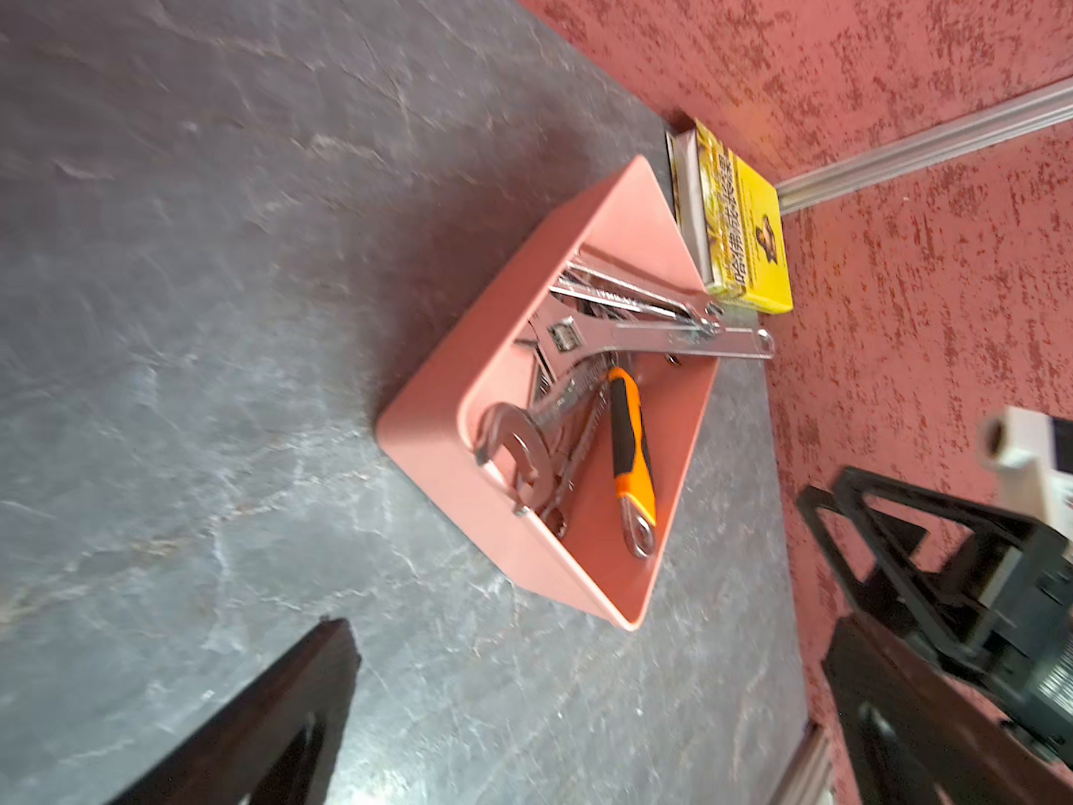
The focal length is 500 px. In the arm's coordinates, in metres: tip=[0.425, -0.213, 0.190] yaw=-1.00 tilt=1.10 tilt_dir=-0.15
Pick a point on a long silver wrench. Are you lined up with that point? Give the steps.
Long silver wrench: at (656, 337)
Where the gripper would land if lowered vertically: (245, 569)
Offset right in the picture ≈ 0.220 m
Offset up in the picture ≈ 0.133 m
Picture right, in the arm's axes = (cos(yaw), sin(yaw)) = (cos(-1.00), sin(-1.00)) = (0.540, -0.841)
Picture up, in the arm's axes = (-sin(yaw), cos(yaw)) = (0.841, 0.540)
Move = offset right × picture right + offset up × picture up = 0.220 × (0.540, -0.841) + 0.133 × (0.841, 0.540) = (0.231, -0.113) m
Target = tip + move = (0.425, -0.213) + (0.231, -0.113) = (0.656, -0.326) m
Distance to move = √(0.231² + (-0.113)²) = 0.257 m
Lined up (within 0.02 m)? 0.257 ≥ 0.02, so no
